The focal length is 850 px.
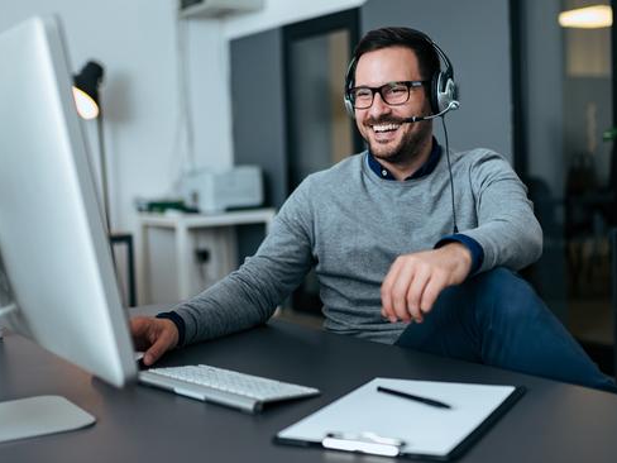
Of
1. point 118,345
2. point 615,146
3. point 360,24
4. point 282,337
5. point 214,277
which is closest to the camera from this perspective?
point 118,345

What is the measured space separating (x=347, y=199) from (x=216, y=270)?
12.5 ft

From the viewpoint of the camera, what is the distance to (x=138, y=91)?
5.15 meters

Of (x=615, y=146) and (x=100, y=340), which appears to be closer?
(x=100, y=340)

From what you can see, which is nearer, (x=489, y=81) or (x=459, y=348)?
(x=459, y=348)

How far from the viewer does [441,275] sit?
1093 millimetres

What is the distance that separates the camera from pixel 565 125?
3.69 meters

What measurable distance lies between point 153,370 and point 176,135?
4.26 meters

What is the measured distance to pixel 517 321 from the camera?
3.69ft

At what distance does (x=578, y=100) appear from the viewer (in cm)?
363

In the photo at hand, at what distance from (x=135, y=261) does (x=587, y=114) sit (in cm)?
277

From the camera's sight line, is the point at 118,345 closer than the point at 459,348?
Yes

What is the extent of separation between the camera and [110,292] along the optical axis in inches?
29.2

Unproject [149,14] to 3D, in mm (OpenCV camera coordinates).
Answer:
(-965, -1319, 5181)

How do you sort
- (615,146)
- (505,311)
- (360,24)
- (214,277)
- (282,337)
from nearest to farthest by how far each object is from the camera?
(505,311)
(282,337)
(615,146)
(360,24)
(214,277)

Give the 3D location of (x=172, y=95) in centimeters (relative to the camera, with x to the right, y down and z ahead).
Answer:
(-84, -84, 528)

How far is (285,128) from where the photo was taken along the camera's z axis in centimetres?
514

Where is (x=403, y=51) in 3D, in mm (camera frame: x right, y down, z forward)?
(201, -380, 1798)

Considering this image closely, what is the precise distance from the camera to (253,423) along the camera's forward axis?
3.06 ft

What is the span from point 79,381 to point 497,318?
57cm

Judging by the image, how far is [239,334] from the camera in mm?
1424

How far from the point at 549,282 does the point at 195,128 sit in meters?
2.54

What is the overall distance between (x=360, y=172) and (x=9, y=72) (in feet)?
3.70
